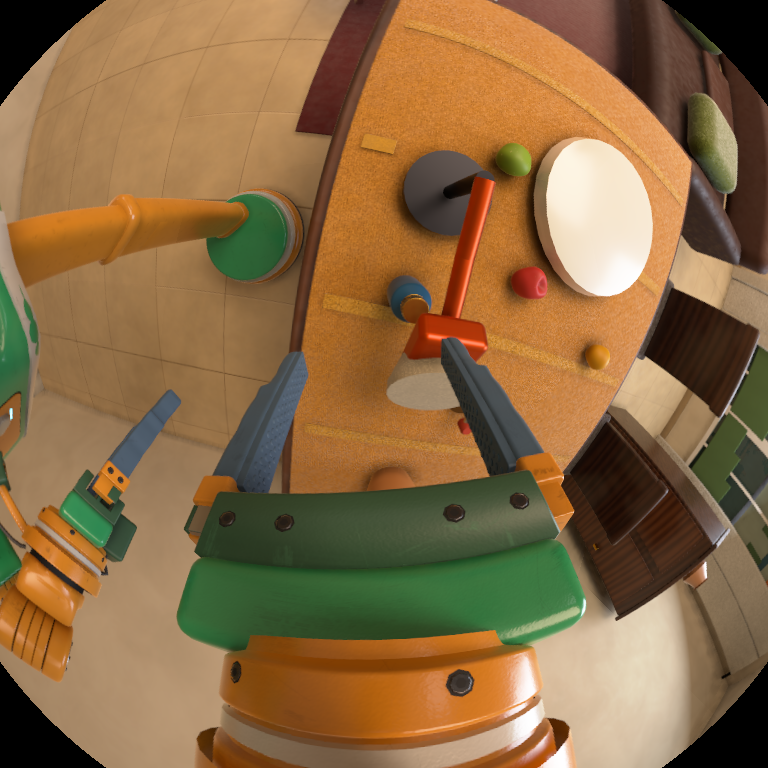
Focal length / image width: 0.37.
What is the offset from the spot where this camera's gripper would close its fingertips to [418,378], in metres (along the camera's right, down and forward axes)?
(0.053, 0.009, 0.219)

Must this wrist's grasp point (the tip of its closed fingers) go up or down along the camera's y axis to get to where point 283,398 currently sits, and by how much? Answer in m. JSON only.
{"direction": "down", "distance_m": 0.023}

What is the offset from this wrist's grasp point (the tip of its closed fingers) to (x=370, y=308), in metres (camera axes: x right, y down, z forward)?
(-0.020, -0.131, 0.376)

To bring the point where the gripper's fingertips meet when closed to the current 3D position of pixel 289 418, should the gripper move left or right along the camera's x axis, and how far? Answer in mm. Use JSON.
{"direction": "left", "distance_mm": 38}

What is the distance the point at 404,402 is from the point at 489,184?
349mm

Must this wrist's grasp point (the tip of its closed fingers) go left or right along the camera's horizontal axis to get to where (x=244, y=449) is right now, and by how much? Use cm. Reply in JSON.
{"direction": "left", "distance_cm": 4.3}

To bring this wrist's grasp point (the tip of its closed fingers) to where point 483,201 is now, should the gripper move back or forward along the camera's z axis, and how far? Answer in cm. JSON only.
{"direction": "forward", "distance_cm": 11.7}

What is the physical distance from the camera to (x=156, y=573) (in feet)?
2.777

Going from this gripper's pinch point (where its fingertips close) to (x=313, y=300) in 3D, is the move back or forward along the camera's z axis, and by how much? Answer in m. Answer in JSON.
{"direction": "forward", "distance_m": 0.363}

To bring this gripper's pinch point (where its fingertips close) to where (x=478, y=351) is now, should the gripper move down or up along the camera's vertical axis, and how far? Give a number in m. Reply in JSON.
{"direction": "up", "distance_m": 0.027}

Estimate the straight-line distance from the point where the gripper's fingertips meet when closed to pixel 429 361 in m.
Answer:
0.223

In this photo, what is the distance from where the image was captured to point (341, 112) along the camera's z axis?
0.350 meters

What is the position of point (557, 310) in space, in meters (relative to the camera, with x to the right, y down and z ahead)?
(0.404, -0.171, 0.567)

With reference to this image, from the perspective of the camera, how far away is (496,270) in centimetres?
51.8

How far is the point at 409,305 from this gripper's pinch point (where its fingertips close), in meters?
0.273

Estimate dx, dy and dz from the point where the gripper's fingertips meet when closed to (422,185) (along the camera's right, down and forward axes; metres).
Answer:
(0.073, -0.325, 0.239)

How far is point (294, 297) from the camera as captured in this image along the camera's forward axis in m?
1.240

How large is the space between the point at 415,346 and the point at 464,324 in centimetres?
7.3

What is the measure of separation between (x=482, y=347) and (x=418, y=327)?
89 millimetres

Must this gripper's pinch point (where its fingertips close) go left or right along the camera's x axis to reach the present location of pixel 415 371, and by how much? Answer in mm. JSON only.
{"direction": "right", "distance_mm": 49}
